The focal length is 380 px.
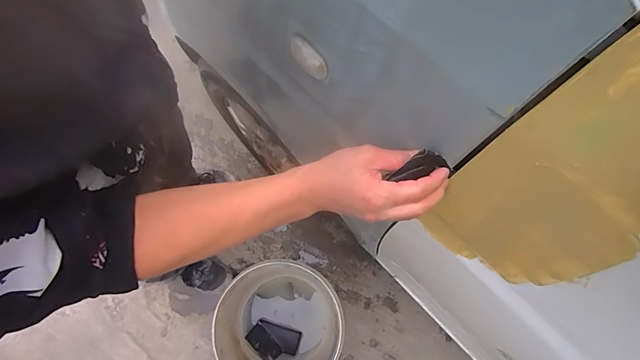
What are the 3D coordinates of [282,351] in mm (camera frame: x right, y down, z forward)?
(-109, 503, 1096)

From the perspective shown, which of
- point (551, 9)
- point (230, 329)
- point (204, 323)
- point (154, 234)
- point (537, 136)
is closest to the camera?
point (551, 9)

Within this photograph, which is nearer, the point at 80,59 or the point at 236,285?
the point at 80,59

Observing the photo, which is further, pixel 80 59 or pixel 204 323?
pixel 204 323

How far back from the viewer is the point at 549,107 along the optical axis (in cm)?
26.0

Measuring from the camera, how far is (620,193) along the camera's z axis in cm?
25.4

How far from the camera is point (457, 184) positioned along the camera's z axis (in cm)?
37.1

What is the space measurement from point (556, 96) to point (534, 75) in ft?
0.069

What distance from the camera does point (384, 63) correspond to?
1.162 feet

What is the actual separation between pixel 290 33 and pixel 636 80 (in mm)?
333

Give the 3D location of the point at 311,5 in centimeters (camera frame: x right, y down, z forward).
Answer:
(-0.8, -17.7, 38.5)

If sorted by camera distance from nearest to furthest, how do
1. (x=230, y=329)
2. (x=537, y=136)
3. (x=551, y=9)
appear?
1. (x=551, y=9)
2. (x=537, y=136)
3. (x=230, y=329)

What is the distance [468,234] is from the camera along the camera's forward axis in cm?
41.9

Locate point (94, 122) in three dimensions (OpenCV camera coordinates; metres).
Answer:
(-0.153, -0.039, 0.260)

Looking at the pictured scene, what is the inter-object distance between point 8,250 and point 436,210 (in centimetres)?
38.1

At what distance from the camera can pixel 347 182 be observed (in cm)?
35.8

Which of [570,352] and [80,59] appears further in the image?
[570,352]

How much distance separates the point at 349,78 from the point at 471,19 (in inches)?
6.09

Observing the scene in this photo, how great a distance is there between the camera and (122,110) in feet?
1.001

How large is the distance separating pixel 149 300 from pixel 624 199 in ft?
4.160

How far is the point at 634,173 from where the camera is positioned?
9.53 inches

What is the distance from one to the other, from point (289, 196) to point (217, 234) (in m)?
0.077

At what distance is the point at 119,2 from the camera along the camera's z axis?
27.9 cm
